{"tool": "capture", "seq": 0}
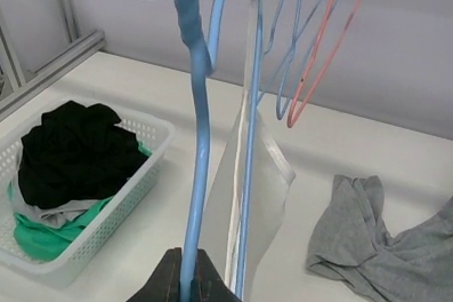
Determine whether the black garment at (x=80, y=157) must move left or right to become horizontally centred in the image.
Right
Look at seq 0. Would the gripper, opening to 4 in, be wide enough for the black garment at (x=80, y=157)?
No
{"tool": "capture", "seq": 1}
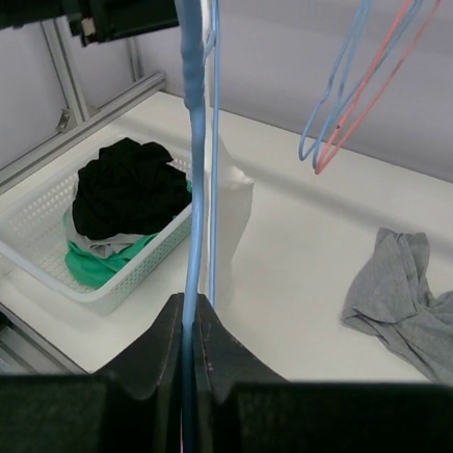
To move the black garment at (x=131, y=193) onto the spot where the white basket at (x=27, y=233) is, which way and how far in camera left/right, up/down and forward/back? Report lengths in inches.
Left by 7.5 in, down by 2.4 in, forward by 2.3 in
